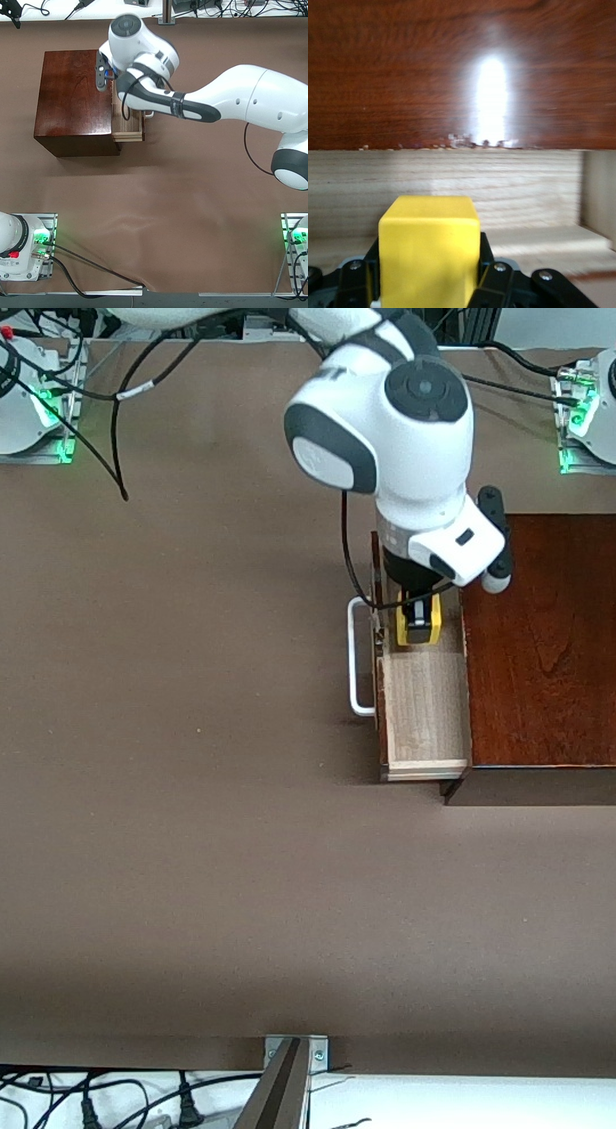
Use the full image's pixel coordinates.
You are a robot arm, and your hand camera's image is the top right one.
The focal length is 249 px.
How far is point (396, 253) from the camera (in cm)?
12.3
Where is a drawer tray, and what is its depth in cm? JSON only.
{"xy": [437, 186], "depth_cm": 24.7}
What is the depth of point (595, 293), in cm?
30.5
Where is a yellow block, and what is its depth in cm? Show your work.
Pixel: (429, 247)
Edge pixels: (378, 251), (479, 251)
Size in pixels = 479 − 378 = 101 px
Real size ≈ 5.0 cm
Depth = focal length × real size ÷ size in pixels = 249 × 5.0 ÷ 101 = 12.3 cm
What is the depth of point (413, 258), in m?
0.123
